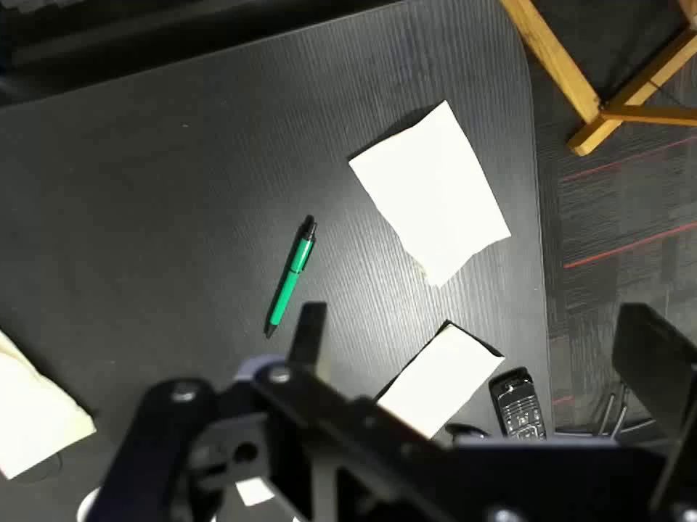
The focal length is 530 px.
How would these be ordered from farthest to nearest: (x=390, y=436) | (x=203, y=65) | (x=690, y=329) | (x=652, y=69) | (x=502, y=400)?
1. (x=690, y=329)
2. (x=652, y=69)
3. (x=502, y=400)
4. (x=203, y=65)
5. (x=390, y=436)

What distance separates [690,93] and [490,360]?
55.90 inches

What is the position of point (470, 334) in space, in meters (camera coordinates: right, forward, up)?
(0.146, 0.629, -0.088)

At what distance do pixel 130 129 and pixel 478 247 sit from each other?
0.355 meters

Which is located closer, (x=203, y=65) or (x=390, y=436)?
(x=390, y=436)

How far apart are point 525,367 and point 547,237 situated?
3.972 ft

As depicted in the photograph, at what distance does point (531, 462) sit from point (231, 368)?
20.67 inches

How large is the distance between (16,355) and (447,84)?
480mm

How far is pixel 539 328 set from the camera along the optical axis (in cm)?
64.6

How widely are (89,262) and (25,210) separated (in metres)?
0.067

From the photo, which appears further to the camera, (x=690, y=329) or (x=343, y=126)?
(x=690, y=329)

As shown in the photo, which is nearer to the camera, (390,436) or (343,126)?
(390,436)

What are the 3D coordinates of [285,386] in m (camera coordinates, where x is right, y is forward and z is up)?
(-0.013, 0.112, -0.026)

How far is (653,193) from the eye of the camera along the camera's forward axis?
176.2cm

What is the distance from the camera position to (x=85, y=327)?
1.728 feet

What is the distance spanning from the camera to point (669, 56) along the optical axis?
1.474 meters

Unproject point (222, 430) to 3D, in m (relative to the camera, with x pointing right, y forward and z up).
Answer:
(-0.026, 0.109, -0.035)

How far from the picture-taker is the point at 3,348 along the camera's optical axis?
0.517 meters

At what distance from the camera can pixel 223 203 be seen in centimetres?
49.2

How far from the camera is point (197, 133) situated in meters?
0.458

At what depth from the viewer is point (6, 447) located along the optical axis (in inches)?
22.48

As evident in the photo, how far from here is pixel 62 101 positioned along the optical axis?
1.404ft

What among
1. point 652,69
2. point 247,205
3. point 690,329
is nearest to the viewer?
point 247,205
